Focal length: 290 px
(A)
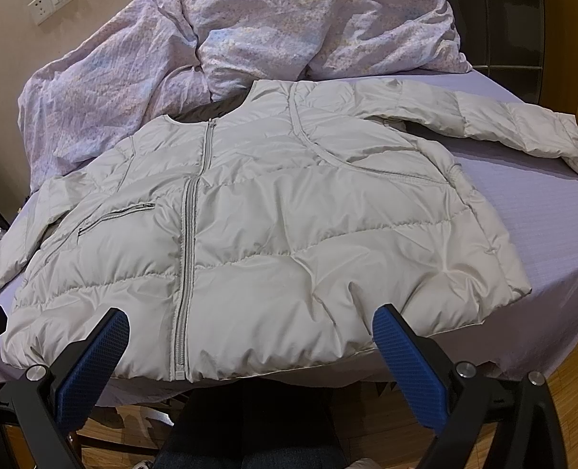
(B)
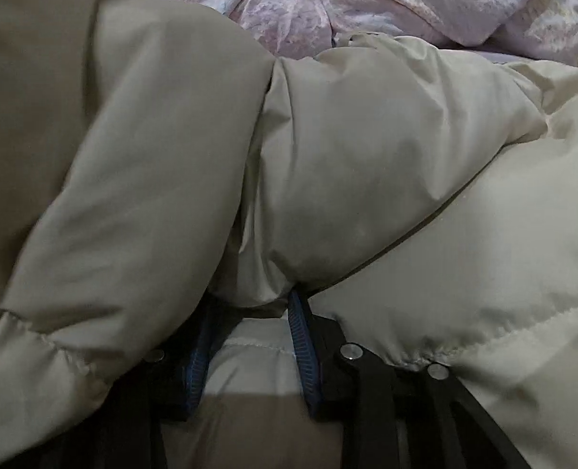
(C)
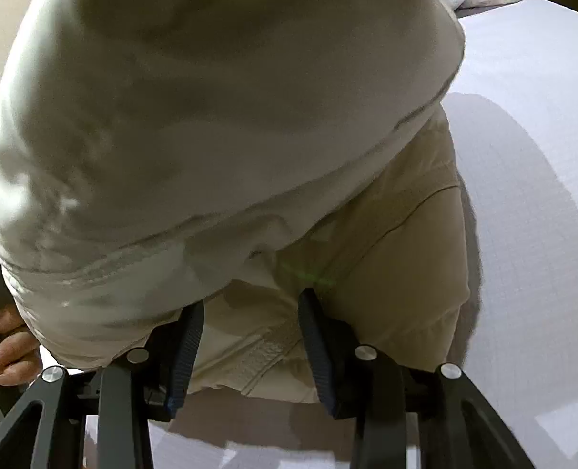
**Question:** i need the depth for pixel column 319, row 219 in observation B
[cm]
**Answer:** Estimated at 9.8 cm.

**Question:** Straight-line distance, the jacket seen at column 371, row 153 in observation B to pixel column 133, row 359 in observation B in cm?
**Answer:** Close to 9.7 cm.

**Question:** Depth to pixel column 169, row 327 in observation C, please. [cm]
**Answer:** Maybe 8.5 cm.

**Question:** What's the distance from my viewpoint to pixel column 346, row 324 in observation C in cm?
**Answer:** I'd estimate 9.5 cm.

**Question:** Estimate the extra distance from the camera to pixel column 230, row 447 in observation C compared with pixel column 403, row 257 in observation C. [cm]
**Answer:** Roughly 3.0 cm.

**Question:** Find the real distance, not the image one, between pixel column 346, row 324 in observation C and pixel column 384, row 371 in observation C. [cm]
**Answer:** They're about 2.6 cm apart.

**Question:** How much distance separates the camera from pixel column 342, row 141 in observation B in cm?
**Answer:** Depth: 9.4 cm.

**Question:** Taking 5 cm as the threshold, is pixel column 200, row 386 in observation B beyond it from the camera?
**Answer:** yes

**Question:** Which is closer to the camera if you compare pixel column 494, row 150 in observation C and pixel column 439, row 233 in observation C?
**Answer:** Looks like pixel column 439, row 233 in observation C.

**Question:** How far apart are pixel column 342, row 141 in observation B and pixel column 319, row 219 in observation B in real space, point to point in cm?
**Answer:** ~2.8 cm

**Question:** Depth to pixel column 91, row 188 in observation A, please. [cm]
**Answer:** 41.4 cm.

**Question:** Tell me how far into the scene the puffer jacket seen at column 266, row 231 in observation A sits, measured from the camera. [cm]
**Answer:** About 25.1 cm from the camera.

